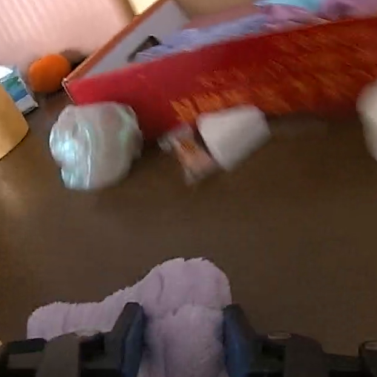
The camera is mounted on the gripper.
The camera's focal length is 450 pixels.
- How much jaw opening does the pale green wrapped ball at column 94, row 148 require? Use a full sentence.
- The width across the pale green wrapped ball at column 94, row 148 works out to 6.9 cm.
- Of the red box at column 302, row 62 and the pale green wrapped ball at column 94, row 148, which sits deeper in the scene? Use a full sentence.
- In terms of distance to the camera, between the red box at column 302, row 62 and the pale green wrapped ball at column 94, row 148 the larger belongs to the pale green wrapped ball.
